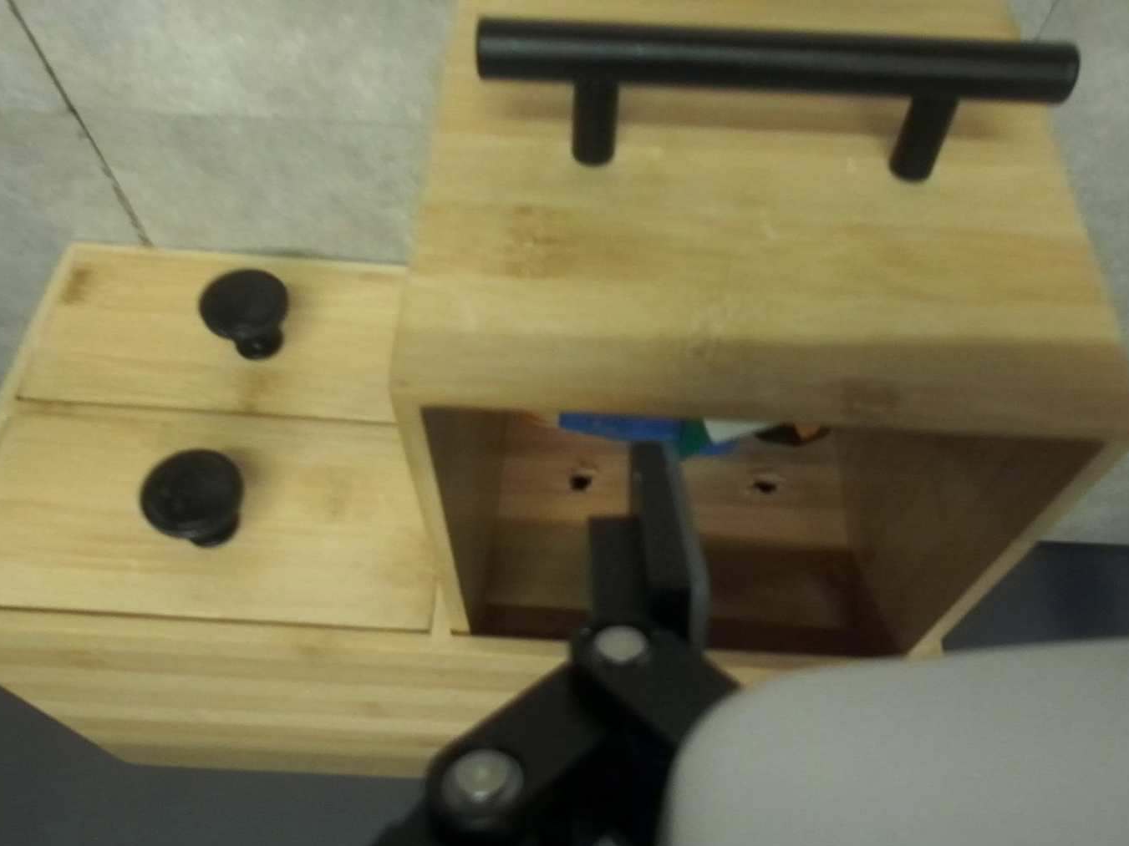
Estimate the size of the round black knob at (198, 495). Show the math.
Actual span ≈ 3.0 cm
Edges: (146, 478), (238, 509)
Span in pixels = √((238 - 146)² + (509 - 478)²) = 97 px
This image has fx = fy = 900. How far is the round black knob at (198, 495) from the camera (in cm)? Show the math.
Distance from the camera = focal length × actual span / span in pixels = 900 × 3.0 / 97 = 27.8 cm
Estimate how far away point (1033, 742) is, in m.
0.074
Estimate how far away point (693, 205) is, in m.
0.212
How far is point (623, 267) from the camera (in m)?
0.201
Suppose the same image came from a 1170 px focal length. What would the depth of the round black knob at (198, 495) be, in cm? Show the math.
Distance from the camera = focal length × actual span / span in pixels = 1170 × 3.0 / 97 = 36.2 cm
